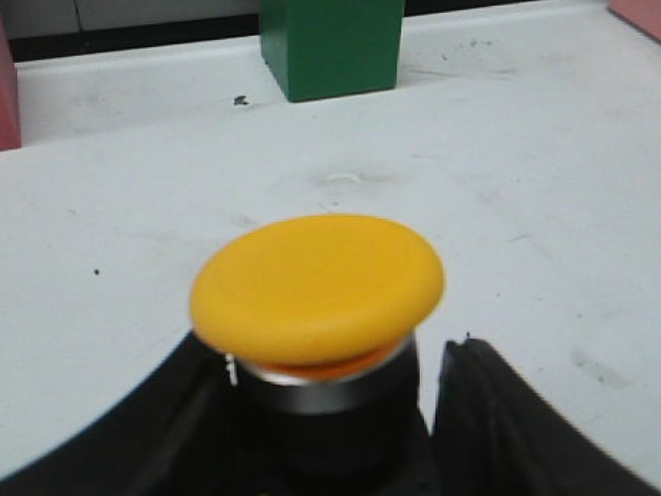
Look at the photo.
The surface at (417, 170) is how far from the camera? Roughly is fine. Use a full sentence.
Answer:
From the viewpoint of this photo, the surface at (417, 170) is 10 inches away.
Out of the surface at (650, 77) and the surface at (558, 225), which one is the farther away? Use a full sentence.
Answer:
Between the surface at (650, 77) and the surface at (558, 225), the greater distance from the camera belongs to the surface at (650, 77).
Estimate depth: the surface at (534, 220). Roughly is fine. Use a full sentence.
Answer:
The distance between the lens and the surface at (534, 220) is 9 inches.
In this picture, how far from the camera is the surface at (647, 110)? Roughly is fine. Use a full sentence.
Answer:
The z-distance from the camera to the surface at (647, 110) is 12 inches.
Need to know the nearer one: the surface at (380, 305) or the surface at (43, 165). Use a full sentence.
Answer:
Of the surface at (380, 305) and the surface at (43, 165), the shallower in depth is the surface at (380, 305).
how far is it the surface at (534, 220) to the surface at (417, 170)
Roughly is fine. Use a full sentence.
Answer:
The distance separating the surface at (534, 220) and the surface at (417, 170) is roughly 2 inches.
